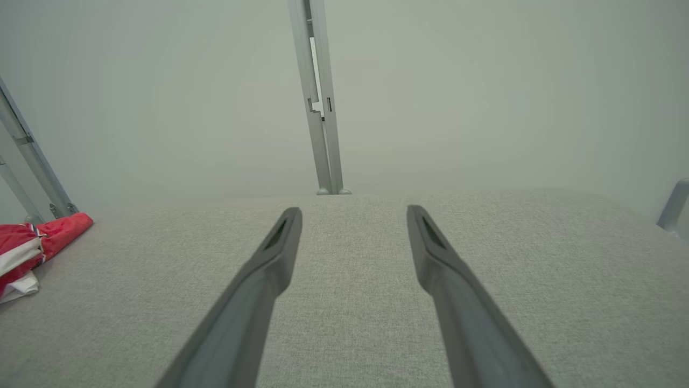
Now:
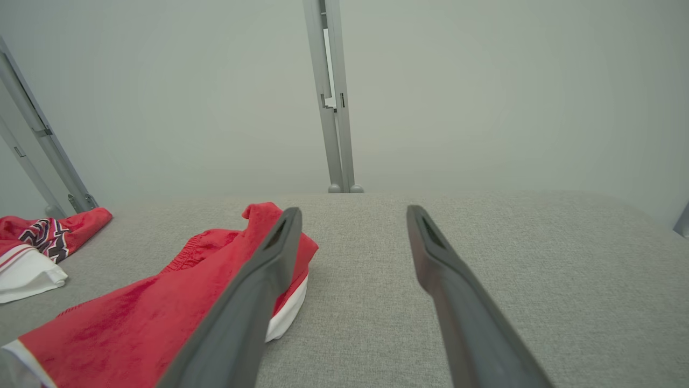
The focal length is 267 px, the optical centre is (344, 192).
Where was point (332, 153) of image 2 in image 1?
[320, 157]
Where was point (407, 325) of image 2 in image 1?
[393, 319]
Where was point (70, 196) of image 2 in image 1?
[51, 205]
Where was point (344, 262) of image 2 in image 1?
[330, 259]
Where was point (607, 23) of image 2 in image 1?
[583, 27]
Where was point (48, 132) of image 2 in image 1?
[29, 140]
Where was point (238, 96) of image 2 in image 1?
[225, 101]
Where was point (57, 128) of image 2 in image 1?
[39, 136]
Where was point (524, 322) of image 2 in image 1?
[509, 312]
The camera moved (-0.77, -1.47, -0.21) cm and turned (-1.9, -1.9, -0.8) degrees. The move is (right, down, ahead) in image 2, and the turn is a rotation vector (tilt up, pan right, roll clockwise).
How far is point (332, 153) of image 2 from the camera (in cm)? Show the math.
In image 1: (320, 157)
Lens distortion: small
With the camera's turn undone = (320, 157) rotated by (1.9, 1.9, 0.8) degrees = (329, 148)
Disparity in y = 148 - 153 = -5 px, too small to triangulate
Depth by eye ≈ 76.1 cm
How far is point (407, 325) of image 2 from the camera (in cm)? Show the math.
In image 1: (393, 319)
Lens distortion: small
With the camera's turn undone = (393, 319) rotated by (1.9, 1.9, 0.8) degrees = (400, 310)
Disparity in y = 310 - 325 = -15 px
Pixels from centre = 310 - 192 = 118 px
Depth = (focal length × move down - pixels from centre × move ahead) / disparity = (267 × (-1.47) - 118 × (-0.21)) / (-15) = (-392.49 - (-24.78)) / (-15) = -367.71 / (-15) = 24.5 cm
